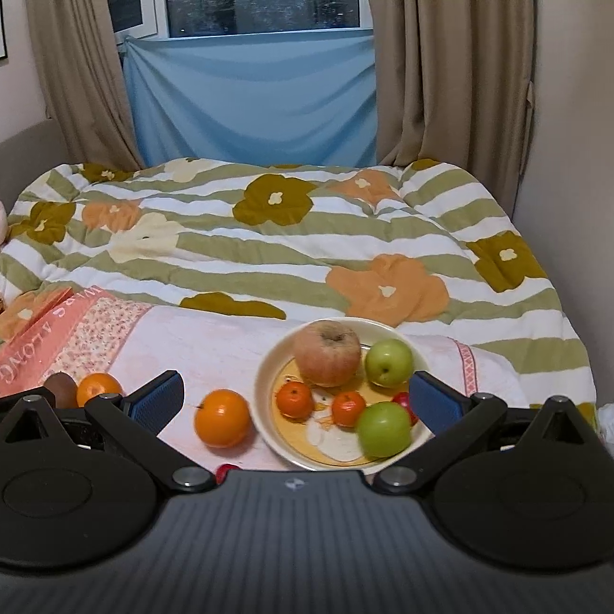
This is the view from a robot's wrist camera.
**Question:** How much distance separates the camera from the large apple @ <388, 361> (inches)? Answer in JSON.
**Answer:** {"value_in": 13.9}

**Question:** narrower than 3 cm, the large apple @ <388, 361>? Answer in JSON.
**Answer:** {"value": false}

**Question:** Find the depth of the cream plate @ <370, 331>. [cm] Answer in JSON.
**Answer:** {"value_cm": 41.7}

